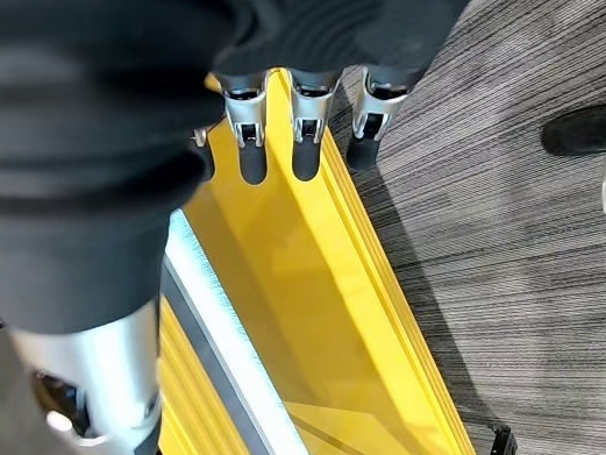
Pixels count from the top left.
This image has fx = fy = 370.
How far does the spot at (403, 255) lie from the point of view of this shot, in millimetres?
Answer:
about 768 millimetres
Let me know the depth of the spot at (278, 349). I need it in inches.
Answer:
about 31.4 inches
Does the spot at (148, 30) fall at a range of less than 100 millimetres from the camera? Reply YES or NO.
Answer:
YES
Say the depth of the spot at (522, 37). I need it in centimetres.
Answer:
about 53.5 centimetres
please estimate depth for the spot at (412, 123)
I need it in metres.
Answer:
about 0.657 metres
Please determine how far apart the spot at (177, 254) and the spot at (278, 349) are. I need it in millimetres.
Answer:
about 434 millimetres
